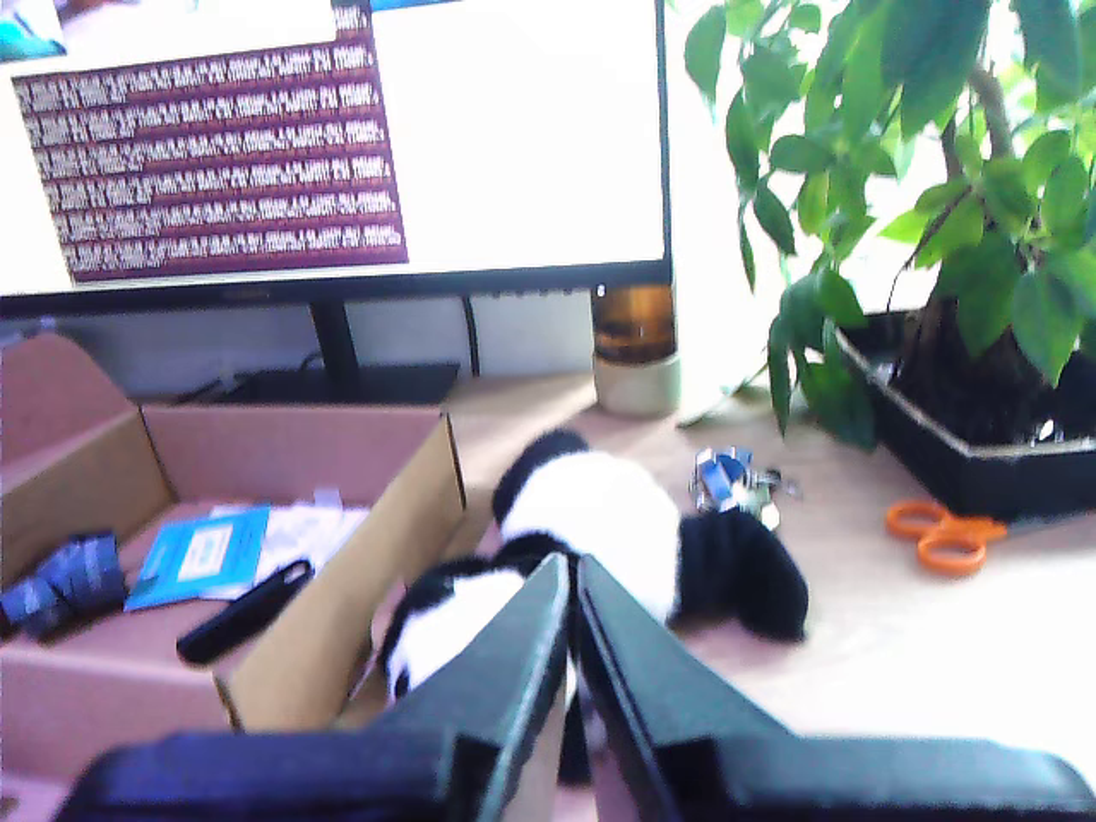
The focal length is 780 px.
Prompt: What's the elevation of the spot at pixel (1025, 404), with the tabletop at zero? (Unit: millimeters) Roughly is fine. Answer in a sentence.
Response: It's 34 mm up.

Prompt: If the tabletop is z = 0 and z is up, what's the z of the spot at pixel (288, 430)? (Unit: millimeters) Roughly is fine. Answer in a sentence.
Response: Its height is 52 mm.

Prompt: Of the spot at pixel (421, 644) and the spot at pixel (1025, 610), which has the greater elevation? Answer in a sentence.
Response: The spot at pixel (421, 644) is higher.

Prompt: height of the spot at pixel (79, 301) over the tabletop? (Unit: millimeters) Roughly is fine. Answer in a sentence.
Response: It's 109 mm up.

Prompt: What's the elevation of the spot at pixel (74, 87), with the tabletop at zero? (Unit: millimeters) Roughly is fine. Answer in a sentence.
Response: It's 241 mm up.

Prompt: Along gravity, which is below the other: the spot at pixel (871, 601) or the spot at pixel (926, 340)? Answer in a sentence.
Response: The spot at pixel (871, 601) is lower.

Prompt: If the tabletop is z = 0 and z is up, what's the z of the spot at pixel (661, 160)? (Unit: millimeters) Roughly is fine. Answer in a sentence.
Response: It's 177 mm up.

